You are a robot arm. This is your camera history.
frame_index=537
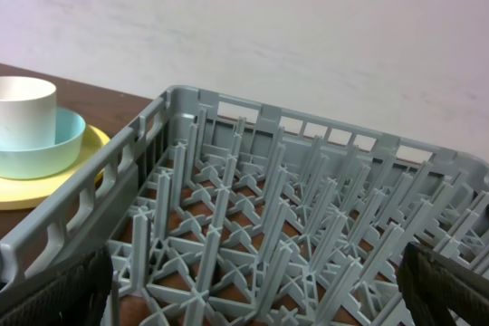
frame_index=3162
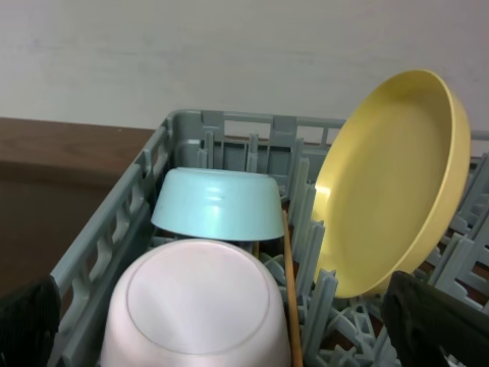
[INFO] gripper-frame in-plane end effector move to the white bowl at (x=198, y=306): 1.0 centimeters to the left, 6.5 centimeters down.
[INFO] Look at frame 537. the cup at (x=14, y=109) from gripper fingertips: 32.9 centimeters.
